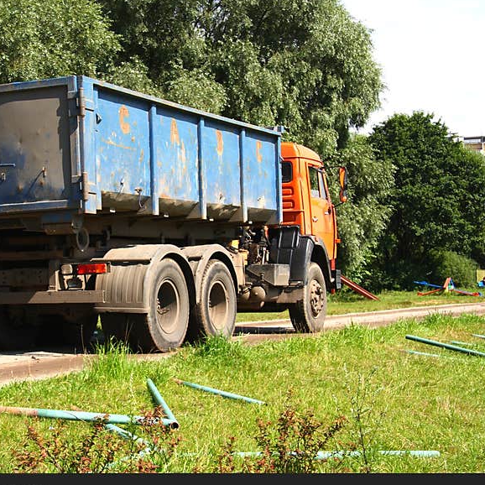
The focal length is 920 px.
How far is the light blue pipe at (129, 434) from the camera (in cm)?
549.0
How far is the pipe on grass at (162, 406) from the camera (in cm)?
712.7
